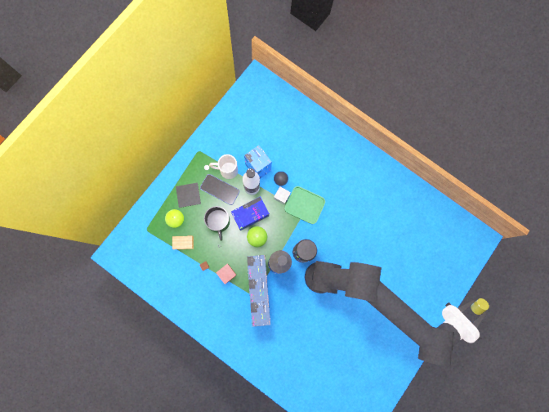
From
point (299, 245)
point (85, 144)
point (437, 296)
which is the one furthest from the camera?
point (437, 296)

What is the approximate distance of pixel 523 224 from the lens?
2.331 metres

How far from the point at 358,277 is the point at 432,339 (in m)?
0.289

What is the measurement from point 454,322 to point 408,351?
1.156 feet

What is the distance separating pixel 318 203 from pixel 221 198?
37.1cm

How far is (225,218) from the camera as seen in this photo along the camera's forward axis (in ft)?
5.164

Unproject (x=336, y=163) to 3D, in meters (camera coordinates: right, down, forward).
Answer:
(0.247, -0.166, 1.631)

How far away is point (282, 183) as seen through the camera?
1564mm

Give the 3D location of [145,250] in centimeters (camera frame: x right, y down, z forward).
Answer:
(-48.4, 16.6, 154.8)

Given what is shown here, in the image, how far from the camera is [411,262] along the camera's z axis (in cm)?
157.6

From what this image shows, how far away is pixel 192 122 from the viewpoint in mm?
1944

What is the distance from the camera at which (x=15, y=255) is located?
7.227 feet

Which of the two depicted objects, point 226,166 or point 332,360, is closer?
point 332,360

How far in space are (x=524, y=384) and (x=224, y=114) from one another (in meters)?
2.084

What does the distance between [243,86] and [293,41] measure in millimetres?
970

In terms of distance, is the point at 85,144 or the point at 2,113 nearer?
the point at 85,144

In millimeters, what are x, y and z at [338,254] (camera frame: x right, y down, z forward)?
(244, 185, 1571)

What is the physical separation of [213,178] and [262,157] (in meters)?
0.230

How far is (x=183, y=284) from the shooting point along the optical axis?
153.3 centimetres

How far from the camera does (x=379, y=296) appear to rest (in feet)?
3.687

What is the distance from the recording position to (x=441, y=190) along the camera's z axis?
160.8 cm

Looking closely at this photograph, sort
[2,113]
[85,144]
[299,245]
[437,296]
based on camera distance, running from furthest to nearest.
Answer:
[2,113], [437,296], [299,245], [85,144]

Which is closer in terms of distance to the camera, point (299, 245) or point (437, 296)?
point (299, 245)
